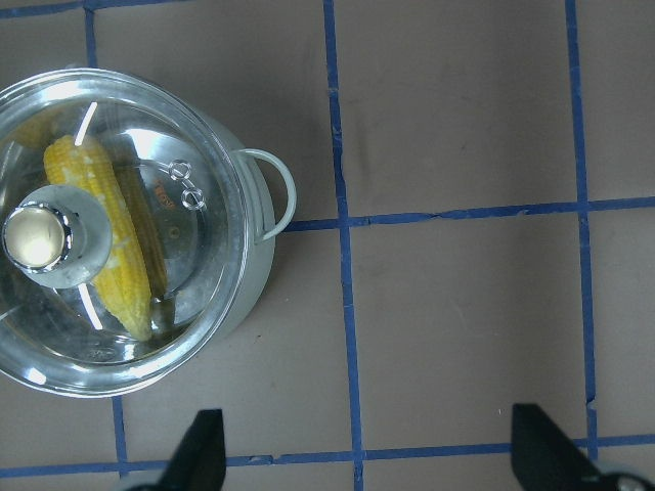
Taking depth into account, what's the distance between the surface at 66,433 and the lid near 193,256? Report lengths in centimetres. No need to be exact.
They're about 25 centimetres apart.
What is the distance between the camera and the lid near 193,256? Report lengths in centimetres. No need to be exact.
I'd say 44 centimetres.
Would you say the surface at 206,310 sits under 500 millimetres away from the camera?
Yes.
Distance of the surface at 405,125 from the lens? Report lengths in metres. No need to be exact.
It's about 0.47 metres away.
